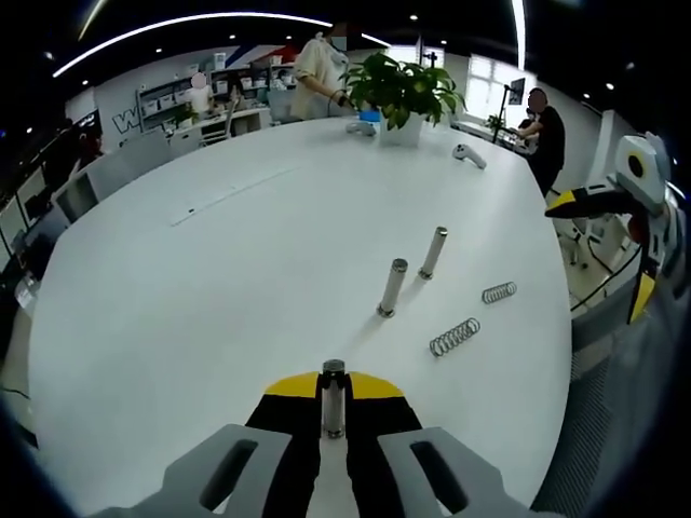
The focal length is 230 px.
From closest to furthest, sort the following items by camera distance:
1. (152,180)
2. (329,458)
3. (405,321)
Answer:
(329,458), (405,321), (152,180)

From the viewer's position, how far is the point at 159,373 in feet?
0.461

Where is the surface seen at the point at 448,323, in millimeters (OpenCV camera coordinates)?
(102, 50, 192)

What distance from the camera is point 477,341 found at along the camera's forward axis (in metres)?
0.177

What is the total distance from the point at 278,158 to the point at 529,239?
60.2 centimetres

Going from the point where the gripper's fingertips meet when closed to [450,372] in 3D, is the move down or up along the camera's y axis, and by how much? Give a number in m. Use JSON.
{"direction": "down", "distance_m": 0.026}

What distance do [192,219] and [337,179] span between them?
0.274 meters

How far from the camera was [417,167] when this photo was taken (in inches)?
19.77

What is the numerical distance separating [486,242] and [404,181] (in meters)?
0.211

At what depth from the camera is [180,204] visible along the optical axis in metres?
0.362

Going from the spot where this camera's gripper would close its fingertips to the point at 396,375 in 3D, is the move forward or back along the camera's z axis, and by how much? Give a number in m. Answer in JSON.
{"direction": "forward", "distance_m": 0.043}

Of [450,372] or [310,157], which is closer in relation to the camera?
[450,372]

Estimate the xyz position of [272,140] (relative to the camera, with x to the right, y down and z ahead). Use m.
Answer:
(-0.240, -0.463, 0.703)

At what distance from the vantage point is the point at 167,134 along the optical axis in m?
1.753

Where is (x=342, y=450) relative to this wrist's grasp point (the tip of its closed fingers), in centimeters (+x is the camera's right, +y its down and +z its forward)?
(-0.1, 6.3, 0.2)

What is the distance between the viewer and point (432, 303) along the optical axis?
0.687 feet

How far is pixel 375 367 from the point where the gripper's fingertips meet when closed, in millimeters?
57

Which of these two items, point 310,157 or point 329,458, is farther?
point 310,157

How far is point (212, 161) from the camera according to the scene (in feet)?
1.842

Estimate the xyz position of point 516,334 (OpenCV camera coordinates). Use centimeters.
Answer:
(18.4, 6.7, 17.8)

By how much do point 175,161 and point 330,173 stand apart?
699 mm

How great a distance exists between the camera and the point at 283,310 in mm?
201

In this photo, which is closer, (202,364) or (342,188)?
(202,364)

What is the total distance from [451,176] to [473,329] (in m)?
0.444

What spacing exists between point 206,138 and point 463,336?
9.795 ft

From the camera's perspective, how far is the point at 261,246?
0.871 ft

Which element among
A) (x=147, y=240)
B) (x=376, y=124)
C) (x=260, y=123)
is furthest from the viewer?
(x=260, y=123)
